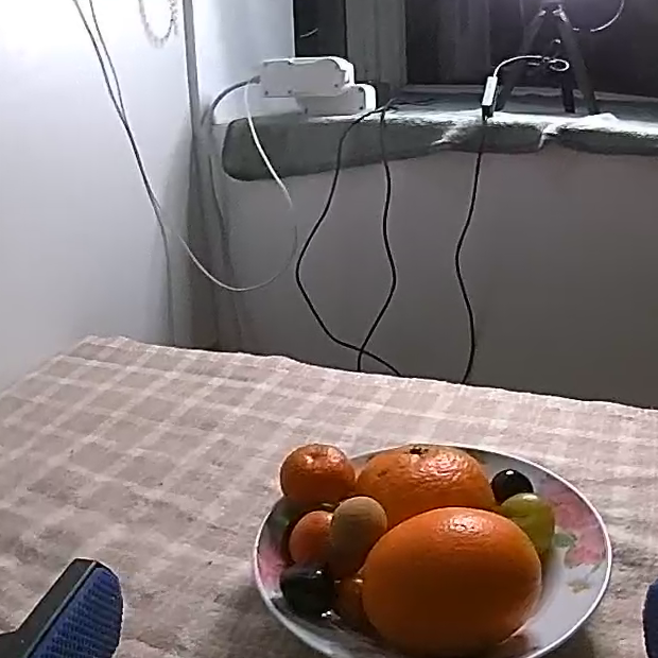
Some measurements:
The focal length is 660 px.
Q1. The big orange seen at column 453, row 581: how wide? I need it in inches.
A1. About 2.9 inches

Q2. In this image, which is closer: the big orange seen at column 453, row 581 or the white plate?
A2. The big orange

Q3. Depth reading at the small brown round fruit seen at column 359, row 523? I need it in inches.
A3. About 11.4 inches

